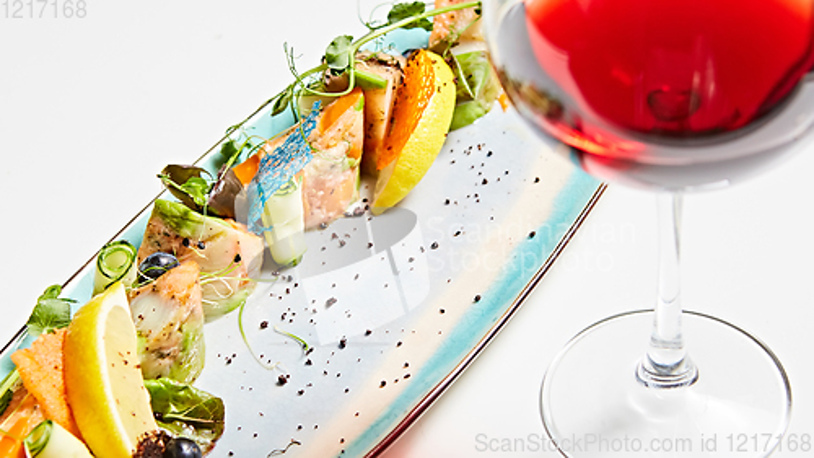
range to the green leaf garnish seen at <188, 411> - 0.39 m
camera distance difference the lemon slice seen at <415, 127> vs the wine glass stem seen at <668, 308> - 0.09 m
line length the wine glass stem seen at <668, 308> to the lemon slice seen at <415, 127> - 0.13 m
